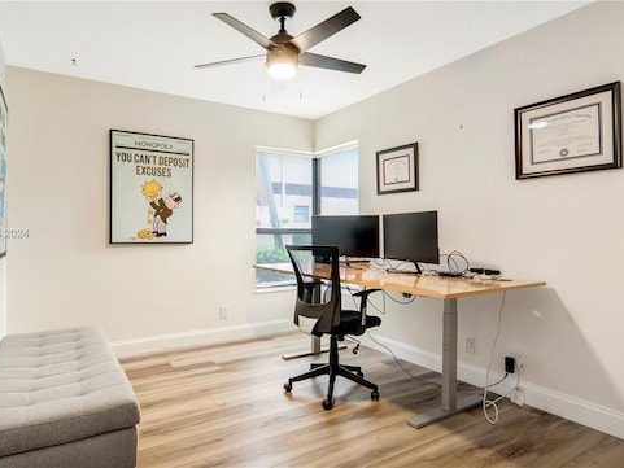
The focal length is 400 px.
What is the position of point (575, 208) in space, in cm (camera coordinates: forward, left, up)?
(255, -156, 16)

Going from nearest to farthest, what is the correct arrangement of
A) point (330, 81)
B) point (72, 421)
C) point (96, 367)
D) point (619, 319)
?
point (72, 421)
point (96, 367)
point (619, 319)
point (330, 81)

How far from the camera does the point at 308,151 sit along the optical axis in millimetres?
4693

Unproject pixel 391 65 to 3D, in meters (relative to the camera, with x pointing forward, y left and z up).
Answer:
(3.23, -0.61, 1.33)

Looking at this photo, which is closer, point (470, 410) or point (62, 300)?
point (470, 410)

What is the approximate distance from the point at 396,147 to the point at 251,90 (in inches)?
56.5

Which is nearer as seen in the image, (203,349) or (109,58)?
(109,58)

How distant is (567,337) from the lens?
2587 millimetres

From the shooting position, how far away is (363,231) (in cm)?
360

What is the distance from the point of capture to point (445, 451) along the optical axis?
2134 mm

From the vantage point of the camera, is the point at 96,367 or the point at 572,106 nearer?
the point at 96,367

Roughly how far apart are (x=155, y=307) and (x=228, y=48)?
235 cm

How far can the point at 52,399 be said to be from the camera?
5.03 feet

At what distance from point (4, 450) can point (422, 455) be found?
1838 millimetres

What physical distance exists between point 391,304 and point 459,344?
0.74 metres

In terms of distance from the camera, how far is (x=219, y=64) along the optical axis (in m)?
2.49

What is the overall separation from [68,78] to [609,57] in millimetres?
3814

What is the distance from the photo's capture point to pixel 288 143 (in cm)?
453

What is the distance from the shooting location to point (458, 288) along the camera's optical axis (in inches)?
94.5

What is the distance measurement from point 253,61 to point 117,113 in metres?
1.36

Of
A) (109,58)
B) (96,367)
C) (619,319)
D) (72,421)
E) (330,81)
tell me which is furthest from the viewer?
(330,81)

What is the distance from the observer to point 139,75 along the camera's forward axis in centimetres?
325

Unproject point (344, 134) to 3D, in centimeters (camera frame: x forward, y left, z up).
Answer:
(430, -33, 106)
